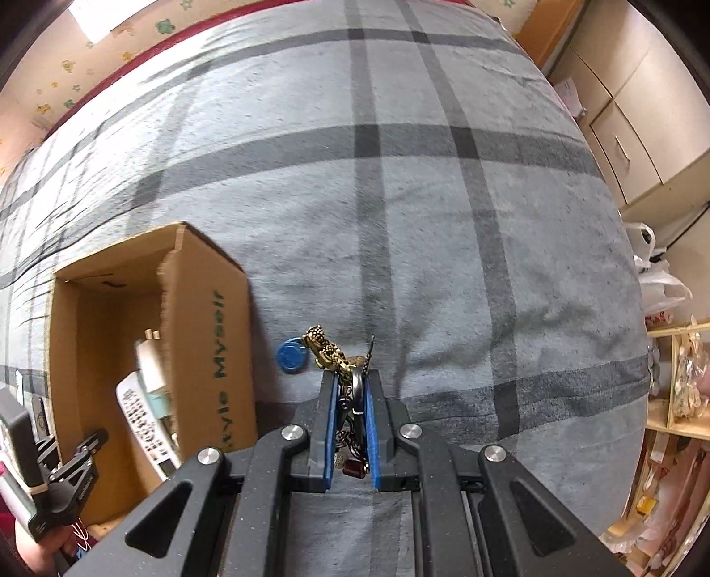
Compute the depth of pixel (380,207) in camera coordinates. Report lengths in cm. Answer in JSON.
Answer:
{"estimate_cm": 26.2}
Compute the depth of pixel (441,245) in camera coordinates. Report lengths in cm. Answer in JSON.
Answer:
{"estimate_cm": 24.9}
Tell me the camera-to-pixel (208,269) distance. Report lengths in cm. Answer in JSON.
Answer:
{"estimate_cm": 17.9}
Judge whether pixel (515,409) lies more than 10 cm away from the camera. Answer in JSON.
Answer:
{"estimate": true}
